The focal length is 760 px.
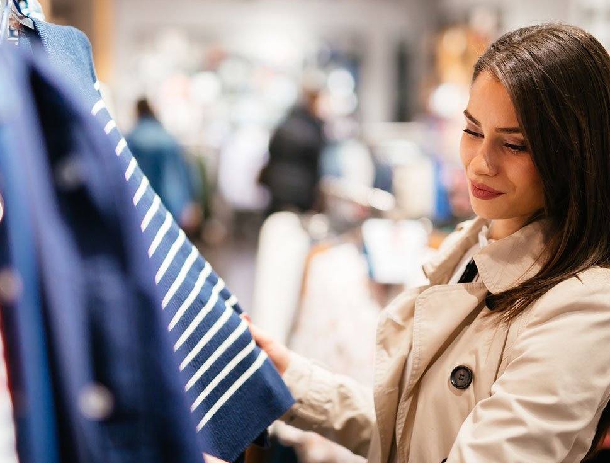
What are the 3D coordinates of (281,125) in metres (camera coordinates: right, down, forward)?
(-0.18, -0.81, 5.82)

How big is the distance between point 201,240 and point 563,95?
24.8 ft

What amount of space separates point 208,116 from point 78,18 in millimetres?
3912

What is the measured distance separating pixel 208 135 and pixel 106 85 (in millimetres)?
4010

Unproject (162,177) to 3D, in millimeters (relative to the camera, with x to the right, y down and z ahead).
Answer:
(-1056, -398, 5694)

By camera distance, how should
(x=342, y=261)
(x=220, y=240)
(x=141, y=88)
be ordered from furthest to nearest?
(x=141, y=88) > (x=220, y=240) > (x=342, y=261)

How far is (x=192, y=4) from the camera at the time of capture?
10.8 m

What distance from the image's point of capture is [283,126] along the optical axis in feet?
19.0

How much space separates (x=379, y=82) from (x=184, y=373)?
417 inches

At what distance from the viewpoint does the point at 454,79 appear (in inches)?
309

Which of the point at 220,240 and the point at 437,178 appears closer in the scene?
the point at 437,178

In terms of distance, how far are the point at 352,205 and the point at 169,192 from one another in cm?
196

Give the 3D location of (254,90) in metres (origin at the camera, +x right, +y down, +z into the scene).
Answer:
(-0.72, -2.02, 10.91)

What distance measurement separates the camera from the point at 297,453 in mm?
2482

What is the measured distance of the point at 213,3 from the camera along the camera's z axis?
35.4 ft

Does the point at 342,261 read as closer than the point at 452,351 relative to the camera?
No

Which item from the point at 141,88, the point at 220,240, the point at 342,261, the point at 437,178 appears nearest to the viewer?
the point at 342,261

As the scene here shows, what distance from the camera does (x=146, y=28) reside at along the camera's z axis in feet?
35.1

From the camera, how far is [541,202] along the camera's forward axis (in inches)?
42.7

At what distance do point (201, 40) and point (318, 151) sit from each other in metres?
5.62

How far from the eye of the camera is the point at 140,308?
59cm

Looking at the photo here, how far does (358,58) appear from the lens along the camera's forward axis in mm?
11114

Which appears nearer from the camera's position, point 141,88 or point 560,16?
point 560,16
